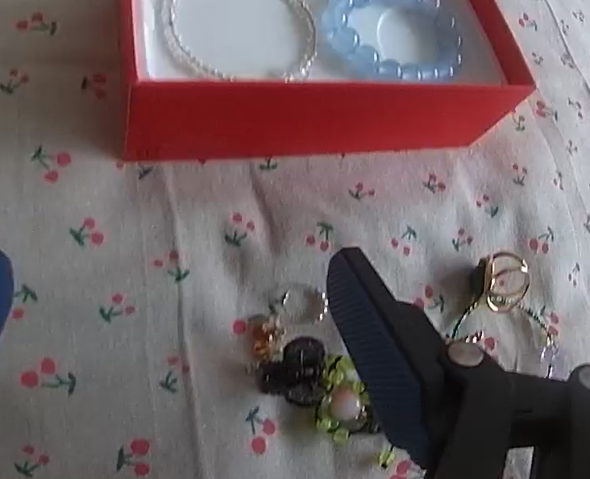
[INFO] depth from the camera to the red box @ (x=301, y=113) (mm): 173
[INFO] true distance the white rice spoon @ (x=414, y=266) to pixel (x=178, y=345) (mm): Not in frame.
